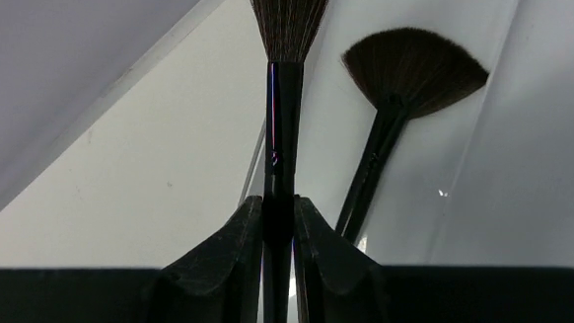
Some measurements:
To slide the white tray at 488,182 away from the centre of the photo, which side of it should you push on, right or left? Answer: left
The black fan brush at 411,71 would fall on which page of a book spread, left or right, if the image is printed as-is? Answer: right
